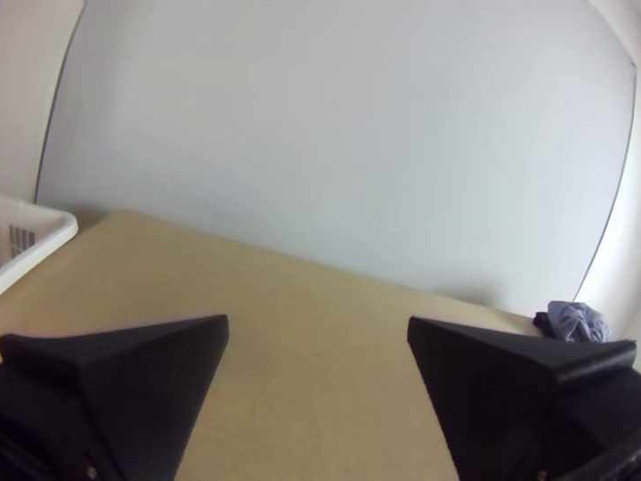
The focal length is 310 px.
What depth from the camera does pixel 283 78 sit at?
569 millimetres

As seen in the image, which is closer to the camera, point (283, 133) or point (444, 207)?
point (283, 133)

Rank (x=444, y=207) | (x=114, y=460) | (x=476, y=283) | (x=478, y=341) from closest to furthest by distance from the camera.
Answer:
(x=114, y=460) < (x=478, y=341) < (x=444, y=207) < (x=476, y=283)

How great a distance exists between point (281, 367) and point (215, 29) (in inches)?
25.24

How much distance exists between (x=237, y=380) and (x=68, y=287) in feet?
0.70

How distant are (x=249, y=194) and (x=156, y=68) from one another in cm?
36.3

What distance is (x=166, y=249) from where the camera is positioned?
1.364 ft

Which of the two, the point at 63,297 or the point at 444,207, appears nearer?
the point at 63,297

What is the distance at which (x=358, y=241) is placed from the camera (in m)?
0.71

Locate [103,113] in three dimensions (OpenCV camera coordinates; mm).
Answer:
(-493, -293, 529)

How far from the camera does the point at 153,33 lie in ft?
1.60

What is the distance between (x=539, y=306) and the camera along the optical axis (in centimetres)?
90.5

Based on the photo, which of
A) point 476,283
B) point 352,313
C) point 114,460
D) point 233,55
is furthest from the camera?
point 476,283

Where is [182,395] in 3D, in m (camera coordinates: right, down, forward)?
(-0.036, 0.041, 0.068)

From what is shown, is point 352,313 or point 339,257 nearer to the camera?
point 352,313

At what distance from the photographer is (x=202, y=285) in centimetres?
37.0

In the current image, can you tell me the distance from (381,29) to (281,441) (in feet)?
2.40

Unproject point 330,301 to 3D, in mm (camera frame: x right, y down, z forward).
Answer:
(15, 91, 454)

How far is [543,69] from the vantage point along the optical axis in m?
0.61

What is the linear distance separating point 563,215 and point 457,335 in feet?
3.48

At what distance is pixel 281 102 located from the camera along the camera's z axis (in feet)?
1.92

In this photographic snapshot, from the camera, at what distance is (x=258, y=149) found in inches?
24.13

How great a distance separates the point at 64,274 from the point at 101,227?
6.14 inches
